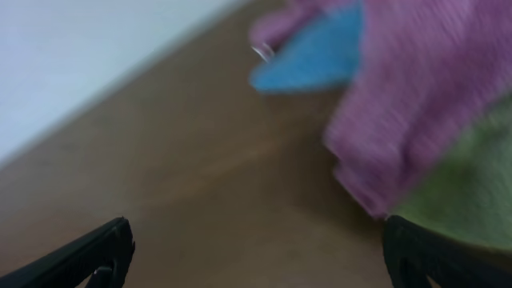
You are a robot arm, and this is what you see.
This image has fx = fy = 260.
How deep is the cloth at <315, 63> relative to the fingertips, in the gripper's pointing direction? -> 9.1 inches
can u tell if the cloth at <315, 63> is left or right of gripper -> Right
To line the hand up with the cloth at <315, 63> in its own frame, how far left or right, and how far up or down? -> Right: 2.7 inches, then up: 1.2 inches
